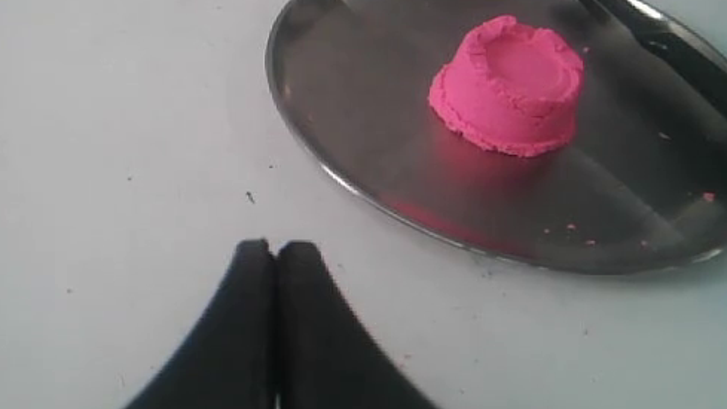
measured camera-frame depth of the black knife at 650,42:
41.7 centimetres
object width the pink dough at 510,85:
6.5 centimetres
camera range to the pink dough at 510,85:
35.1 centimetres
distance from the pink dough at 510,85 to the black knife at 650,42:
12.3 centimetres
